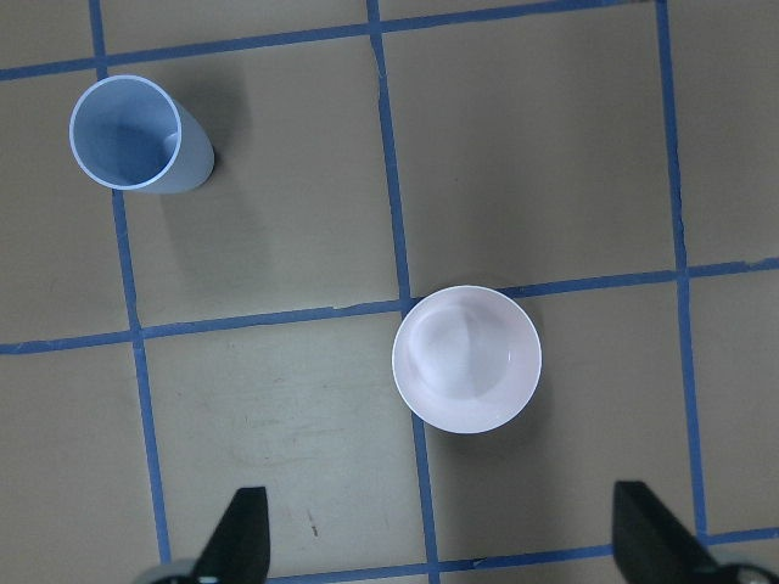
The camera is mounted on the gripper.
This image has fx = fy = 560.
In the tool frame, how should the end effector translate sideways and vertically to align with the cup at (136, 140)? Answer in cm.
Left: 22.4 centimetres; up: 14.8 centimetres.
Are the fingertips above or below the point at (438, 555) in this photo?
Above.
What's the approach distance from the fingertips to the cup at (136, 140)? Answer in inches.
12.5 inches.
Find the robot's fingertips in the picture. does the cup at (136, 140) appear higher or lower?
Higher.
